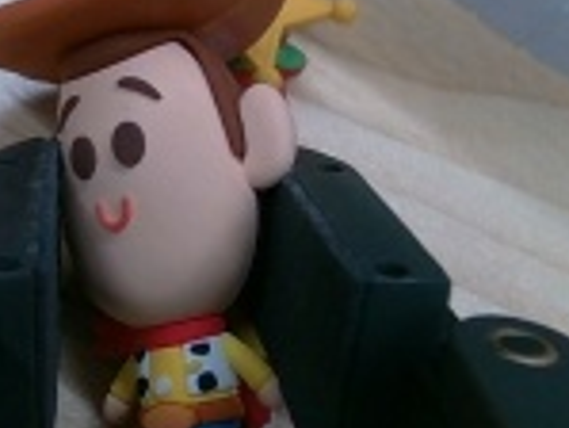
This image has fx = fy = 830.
Q1. Point to a small cowboy toy.
A1. (166,242)

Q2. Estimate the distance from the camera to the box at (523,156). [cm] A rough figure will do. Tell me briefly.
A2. I can't see the box here.

